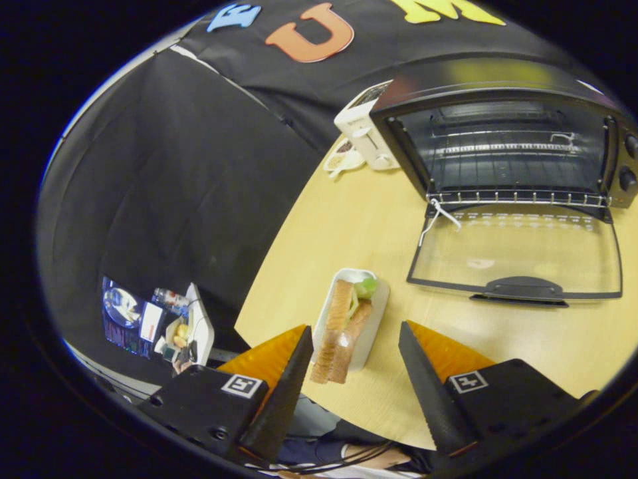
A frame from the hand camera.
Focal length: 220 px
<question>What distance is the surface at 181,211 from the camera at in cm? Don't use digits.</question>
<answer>eighty-five centimetres</answer>
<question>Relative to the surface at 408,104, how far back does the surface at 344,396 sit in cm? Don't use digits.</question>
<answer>eight centimetres</answer>
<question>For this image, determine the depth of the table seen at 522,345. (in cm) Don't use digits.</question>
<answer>twelve centimetres</answer>
